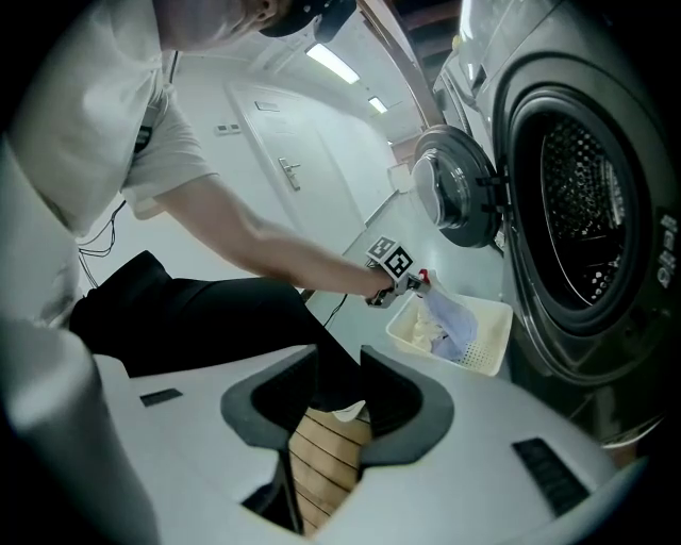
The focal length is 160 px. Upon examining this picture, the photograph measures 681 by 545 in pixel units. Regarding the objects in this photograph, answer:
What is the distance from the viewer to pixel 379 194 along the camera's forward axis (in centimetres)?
297.3

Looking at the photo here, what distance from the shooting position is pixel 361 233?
7.099ft

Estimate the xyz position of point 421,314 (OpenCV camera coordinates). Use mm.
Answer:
(329, 184, 599)

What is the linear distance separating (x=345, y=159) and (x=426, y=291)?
2.438 metres

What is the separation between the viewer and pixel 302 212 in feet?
4.577

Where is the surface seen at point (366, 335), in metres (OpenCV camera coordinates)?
(0.126, 0.325, 0.746)

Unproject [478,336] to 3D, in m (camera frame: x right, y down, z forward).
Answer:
(0.512, 0.252, 0.463)

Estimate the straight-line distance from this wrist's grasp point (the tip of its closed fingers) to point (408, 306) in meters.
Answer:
0.558

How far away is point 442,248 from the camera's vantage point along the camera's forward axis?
1086mm

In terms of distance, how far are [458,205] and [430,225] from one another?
1.239 metres

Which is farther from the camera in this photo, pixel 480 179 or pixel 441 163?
pixel 441 163

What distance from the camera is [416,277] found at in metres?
0.382

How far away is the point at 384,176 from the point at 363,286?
13.034ft

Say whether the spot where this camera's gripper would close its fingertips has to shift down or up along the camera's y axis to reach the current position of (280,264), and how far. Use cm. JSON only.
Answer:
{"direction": "up", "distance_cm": 6.1}

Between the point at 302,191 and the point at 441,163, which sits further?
the point at 302,191

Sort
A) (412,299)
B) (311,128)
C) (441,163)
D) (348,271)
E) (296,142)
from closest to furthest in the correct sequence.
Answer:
(348,271) < (441,163) < (412,299) < (296,142) < (311,128)

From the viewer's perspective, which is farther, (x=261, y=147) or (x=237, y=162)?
(x=261, y=147)

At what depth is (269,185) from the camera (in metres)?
1.149

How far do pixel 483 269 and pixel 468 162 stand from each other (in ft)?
2.125

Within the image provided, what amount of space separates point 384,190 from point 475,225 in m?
3.304

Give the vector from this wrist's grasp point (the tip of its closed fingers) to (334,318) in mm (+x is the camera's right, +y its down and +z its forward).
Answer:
(-31, 251, 853)

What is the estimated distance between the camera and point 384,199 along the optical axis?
317.0 cm

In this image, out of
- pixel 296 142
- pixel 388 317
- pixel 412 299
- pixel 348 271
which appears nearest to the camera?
pixel 348 271

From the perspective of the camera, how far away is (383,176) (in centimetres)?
338.1

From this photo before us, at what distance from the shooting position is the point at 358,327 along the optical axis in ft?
2.682

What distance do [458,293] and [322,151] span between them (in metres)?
2.055

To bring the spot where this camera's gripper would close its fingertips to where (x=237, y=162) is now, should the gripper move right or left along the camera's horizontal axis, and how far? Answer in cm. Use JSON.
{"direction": "left", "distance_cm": 75.4}
